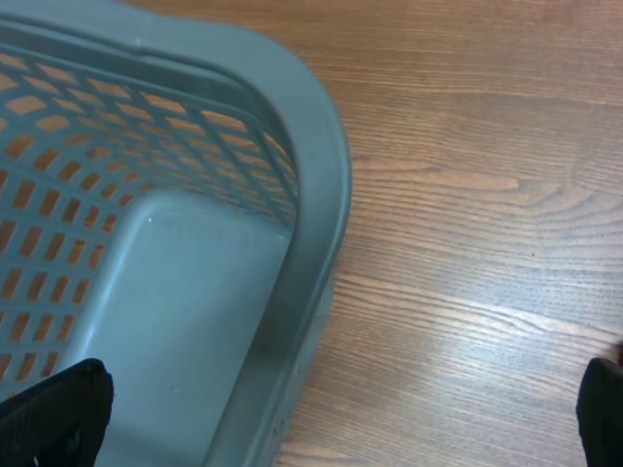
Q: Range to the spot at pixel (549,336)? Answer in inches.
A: 14.3 in.
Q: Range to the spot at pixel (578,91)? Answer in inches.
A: 15.7 in.
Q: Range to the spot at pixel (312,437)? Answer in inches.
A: 15.4 in.
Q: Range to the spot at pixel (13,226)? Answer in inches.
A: 13.6 in.
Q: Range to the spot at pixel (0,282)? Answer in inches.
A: 13.7 in.
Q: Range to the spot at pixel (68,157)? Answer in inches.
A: 14.2 in.
